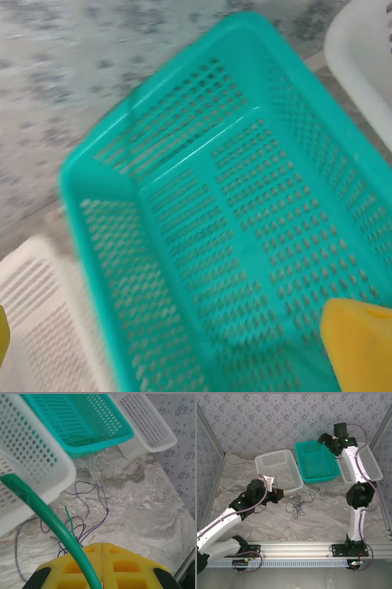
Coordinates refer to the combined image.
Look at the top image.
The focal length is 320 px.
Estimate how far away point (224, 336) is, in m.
0.33
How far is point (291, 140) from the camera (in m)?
0.33
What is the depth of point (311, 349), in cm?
28.9
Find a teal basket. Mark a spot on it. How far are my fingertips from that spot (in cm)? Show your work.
Where the fingertips would meet: at (164, 317), depth: about 9.3 cm
Teal basket: at (250, 245), depth: about 33.5 cm
Forward = object depth - fingertip depth = 33.5 - 9.3 = 24.2 cm
Right of the fingertips: about 9.2 cm
Down from the fingertips: about 1.6 cm
Distance = sqrt(forward^2 + right^2 + down^2) = sqrt(24.2^2 + 9.2^2 + 1.6^2) = 25.9 cm
